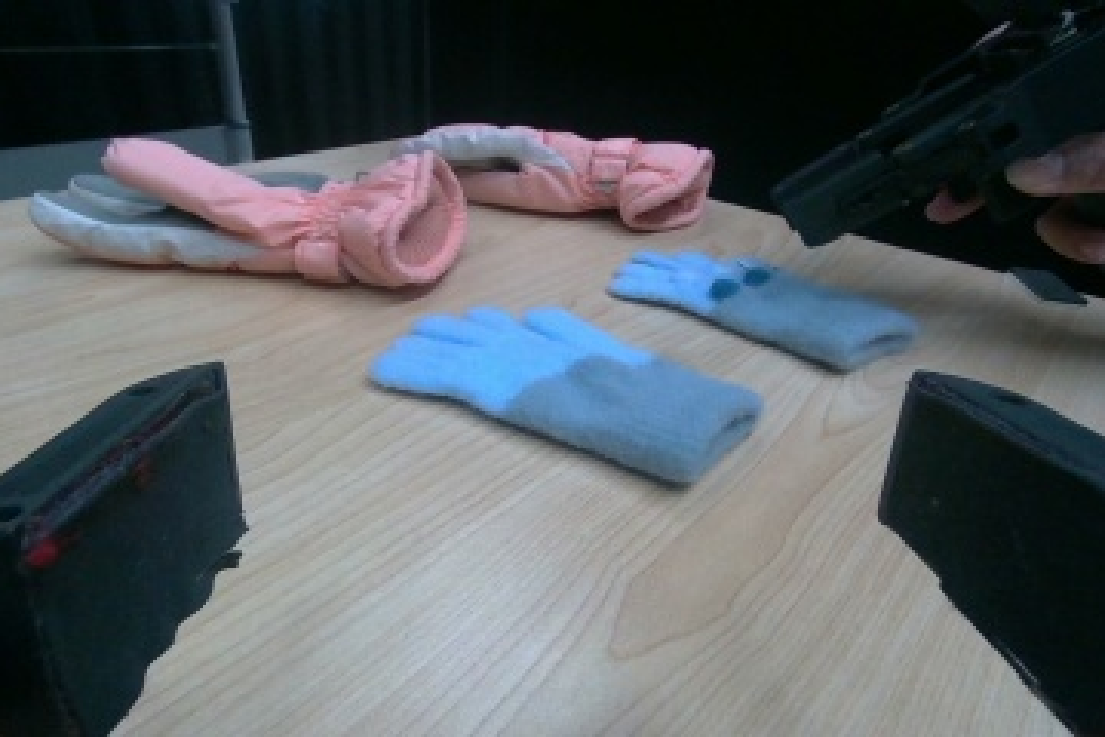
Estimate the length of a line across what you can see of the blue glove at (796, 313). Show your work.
Physical size ≈ 13.2 cm
Opposite edges: (631, 259), (902, 349)
Size in the image = √((902 − 631)² + (349 − 259)²) = 286 px
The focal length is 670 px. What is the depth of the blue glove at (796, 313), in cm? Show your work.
Distance from the camera = focal length × physical size / size in the image = 670 × 13.2 / 286 = 30.9 cm
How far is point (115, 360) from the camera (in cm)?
25.7
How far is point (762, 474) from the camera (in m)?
0.212
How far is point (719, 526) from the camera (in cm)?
19.1
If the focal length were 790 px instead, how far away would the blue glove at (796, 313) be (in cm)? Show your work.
Distance from the camera = focal length × physical size / size in the image = 790 × 13.2 / 286 = 36.5 cm
